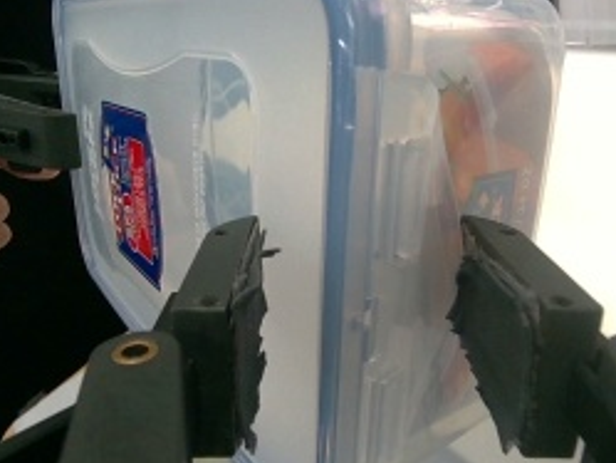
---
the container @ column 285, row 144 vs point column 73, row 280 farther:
point column 73, row 280
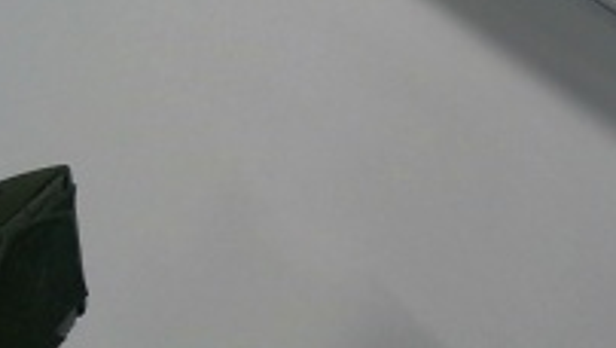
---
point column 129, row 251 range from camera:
17 cm
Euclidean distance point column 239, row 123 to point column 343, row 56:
4 cm
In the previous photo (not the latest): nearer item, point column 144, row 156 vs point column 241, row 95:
point column 241, row 95
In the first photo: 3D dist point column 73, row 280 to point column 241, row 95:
131 cm
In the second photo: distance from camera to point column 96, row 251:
17 cm
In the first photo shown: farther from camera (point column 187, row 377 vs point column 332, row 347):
point column 332, row 347
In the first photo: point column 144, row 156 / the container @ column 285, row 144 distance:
11 cm
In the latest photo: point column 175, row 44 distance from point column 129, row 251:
7 cm
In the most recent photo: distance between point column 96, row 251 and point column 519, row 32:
14 cm
